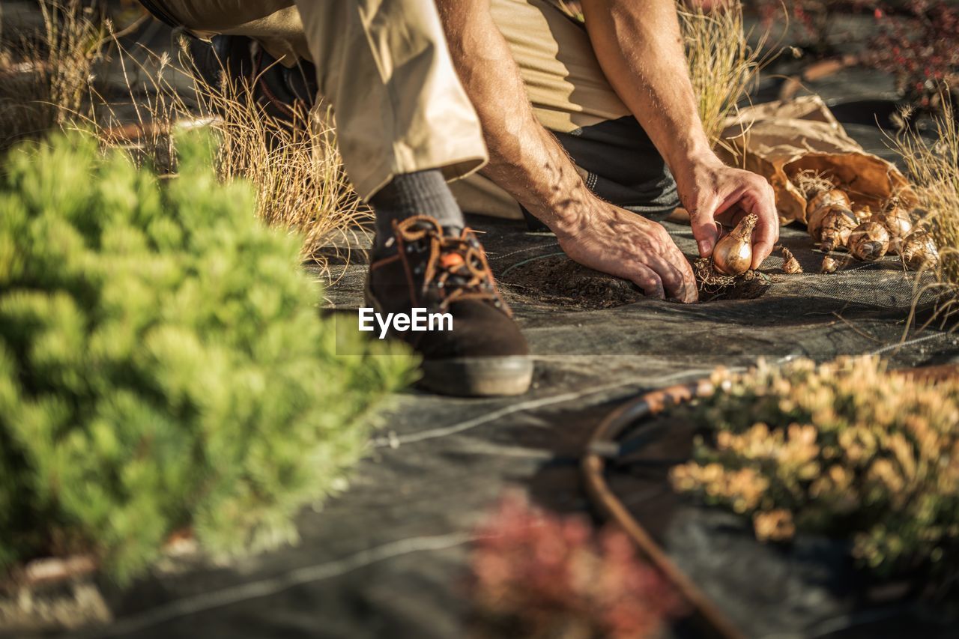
Can you estimate how wide the brown paper bag actually is (metres)? Leave out the unit.
0.20
check: width of the brown hiking boot at pixel (458, 297) < 0.05 meters?
No.
Report the depth value at the brown hiking boot at pixel (458, 297). In metres, please. Leave out the unit.
1.44
If I'm looking through this camera, how far away is the brown paper bag (metres)? Leave out the unit.
2.12
